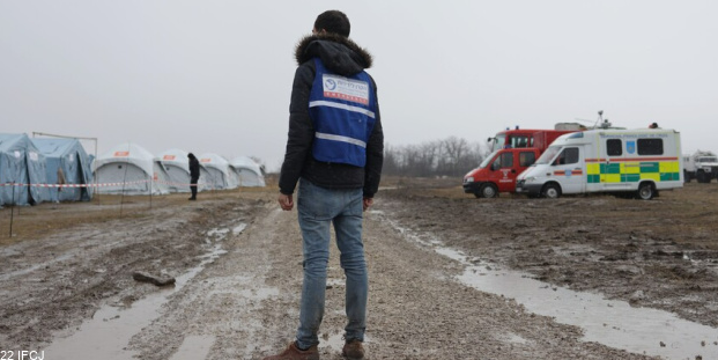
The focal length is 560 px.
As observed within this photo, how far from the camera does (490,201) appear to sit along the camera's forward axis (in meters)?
20.6

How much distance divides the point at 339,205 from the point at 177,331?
1803mm

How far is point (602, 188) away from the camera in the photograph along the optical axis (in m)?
20.4

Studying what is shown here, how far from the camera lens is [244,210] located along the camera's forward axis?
20.9 m

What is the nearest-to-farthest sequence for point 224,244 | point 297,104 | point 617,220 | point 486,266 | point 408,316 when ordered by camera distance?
point 297,104 → point 408,316 → point 486,266 → point 224,244 → point 617,220

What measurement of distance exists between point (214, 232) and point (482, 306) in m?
9.32

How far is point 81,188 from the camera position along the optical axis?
27019 mm

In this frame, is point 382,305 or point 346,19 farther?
point 382,305

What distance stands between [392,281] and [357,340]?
2731mm

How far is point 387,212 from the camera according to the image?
62.7ft

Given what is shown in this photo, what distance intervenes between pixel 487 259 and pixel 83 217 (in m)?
12.4

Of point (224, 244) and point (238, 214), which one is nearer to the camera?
point (224, 244)

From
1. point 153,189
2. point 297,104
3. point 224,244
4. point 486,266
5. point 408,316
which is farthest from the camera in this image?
point 153,189

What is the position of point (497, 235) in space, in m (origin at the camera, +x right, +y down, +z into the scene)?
(2.80, 1.12, 11.41)

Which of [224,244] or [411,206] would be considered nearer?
[224,244]

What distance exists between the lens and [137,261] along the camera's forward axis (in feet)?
26.2

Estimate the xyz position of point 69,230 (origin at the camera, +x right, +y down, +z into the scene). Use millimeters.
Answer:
(-6234, 1096, 11960)

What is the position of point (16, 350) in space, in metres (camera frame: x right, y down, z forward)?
(-2.31, 1.14, 3.74)

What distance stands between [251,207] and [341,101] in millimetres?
19321

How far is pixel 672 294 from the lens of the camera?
5.53 meters

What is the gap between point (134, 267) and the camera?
7.39 meters

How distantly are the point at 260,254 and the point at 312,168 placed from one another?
5.57 meters

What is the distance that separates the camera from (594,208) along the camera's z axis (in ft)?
53.7
